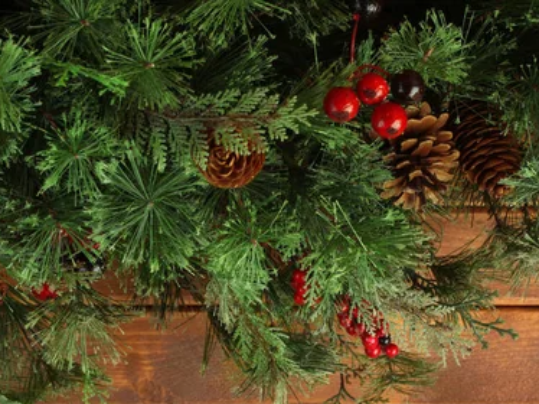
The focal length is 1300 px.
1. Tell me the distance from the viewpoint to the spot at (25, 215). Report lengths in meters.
about 0.823 m
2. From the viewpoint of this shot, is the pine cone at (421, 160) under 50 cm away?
no
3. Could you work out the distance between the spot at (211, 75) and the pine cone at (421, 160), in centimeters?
about 14.7 cm
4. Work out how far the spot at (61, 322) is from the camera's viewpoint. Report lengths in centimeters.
about 89.5 cm
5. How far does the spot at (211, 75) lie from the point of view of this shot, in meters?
about 0.786 m
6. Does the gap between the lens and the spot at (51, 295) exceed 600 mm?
yes
